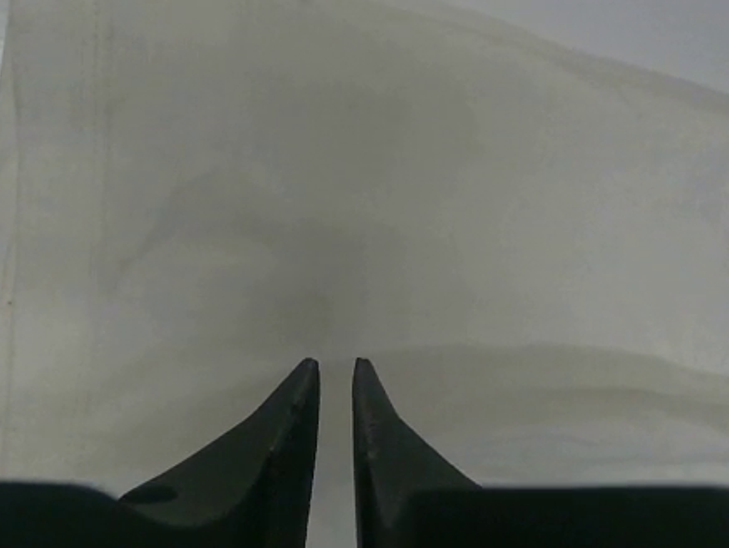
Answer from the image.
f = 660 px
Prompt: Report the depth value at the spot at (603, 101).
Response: Roughly 0.199 m

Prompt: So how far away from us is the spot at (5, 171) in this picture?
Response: Roughly 0.166 m

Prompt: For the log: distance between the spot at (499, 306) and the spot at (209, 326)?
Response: Roughly 0.089 m

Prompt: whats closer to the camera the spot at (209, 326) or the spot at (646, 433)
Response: The spot at (209, 326)

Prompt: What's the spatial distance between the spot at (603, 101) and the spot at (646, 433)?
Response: Roughly 0.117 m

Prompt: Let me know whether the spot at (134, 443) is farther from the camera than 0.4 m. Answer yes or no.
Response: No

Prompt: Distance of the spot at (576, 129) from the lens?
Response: Roughly 0.198 m

